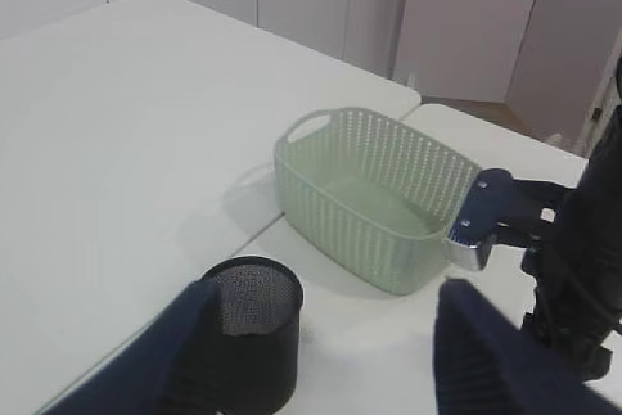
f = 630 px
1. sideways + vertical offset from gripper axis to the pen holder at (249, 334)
Left: 5.3 centimeters and down: 20.8 centimeters
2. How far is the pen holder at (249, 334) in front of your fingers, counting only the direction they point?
About 27.7 centimeters
